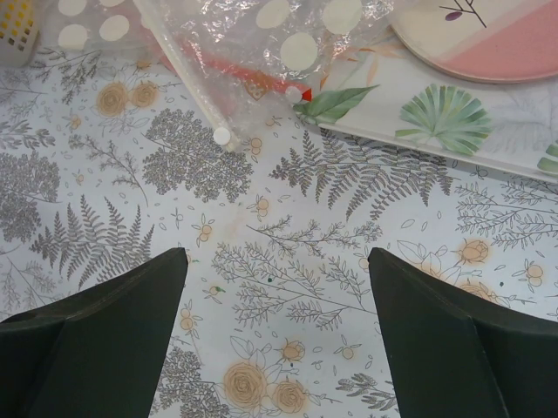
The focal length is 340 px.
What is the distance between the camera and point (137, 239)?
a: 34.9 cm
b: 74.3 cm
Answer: a: 34.9 cm
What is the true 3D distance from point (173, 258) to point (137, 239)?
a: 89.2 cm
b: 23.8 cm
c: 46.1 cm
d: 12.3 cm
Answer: b: 23.8 cm
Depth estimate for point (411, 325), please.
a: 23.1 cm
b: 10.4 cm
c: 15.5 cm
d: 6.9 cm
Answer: b: 10.4 cm
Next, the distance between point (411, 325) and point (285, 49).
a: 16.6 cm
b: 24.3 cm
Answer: b: 24.3 cm
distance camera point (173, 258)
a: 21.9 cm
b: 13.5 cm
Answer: b: 13.5 cm
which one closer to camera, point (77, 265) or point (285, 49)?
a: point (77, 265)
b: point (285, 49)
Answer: b: point (285, 49)
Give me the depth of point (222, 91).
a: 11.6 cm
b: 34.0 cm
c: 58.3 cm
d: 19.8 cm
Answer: b: 34.0 cm
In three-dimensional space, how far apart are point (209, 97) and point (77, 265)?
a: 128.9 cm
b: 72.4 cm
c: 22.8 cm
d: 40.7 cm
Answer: c: 22.8 cm
